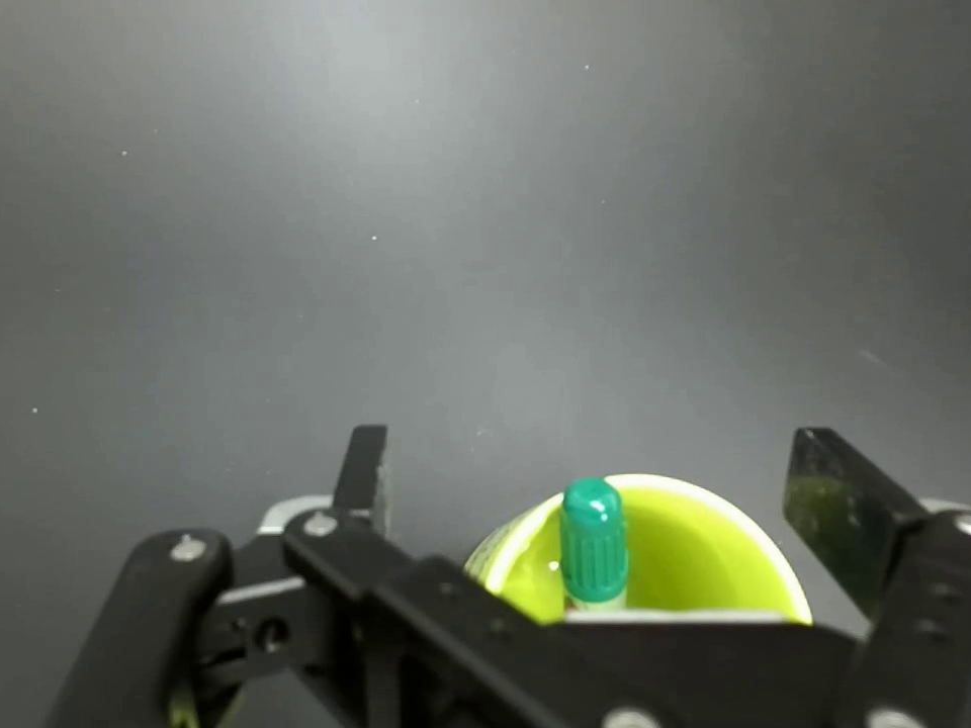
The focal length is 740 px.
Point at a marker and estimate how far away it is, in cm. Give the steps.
Pixel: (592, 517)
Edge pixels: (561, 545), (625, 543)
Apparent span = sqrt((625 - 561)^2 + (545 - 543)^2) = 64 px
Actual span: about 1.6 cm
Depth = focal length * actual span / apparent span = 740 * 1.6 / 64 = 18.5 cm
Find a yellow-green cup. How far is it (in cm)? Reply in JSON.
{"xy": [708, 564], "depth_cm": 21.1}
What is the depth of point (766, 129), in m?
0.341
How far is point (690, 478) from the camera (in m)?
0.293
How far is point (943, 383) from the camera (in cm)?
31.3
